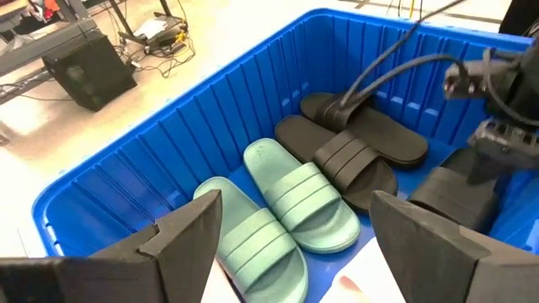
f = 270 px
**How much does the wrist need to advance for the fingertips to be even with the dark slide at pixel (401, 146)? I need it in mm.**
358

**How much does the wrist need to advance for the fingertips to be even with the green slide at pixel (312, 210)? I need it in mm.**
245

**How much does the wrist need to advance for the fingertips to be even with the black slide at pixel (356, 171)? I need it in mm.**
296

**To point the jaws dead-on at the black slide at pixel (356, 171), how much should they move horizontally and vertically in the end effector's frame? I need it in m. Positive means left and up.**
[-0.121, -0.116]

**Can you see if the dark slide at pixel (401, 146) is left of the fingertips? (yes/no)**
no

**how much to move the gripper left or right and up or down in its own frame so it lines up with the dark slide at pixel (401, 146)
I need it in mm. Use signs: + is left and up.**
[-216, -96]

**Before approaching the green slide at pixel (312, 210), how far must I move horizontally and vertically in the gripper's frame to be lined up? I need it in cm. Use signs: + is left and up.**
[-4.7, -15.6]

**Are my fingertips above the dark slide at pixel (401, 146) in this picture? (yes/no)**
no

